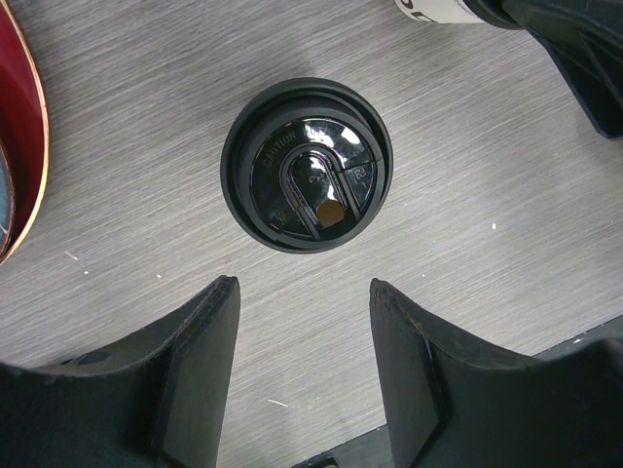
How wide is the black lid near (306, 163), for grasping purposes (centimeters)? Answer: 8.6 cm.
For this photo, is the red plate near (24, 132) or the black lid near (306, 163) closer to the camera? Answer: The black lid.
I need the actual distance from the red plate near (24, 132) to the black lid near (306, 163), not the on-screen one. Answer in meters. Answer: 0.198 m.
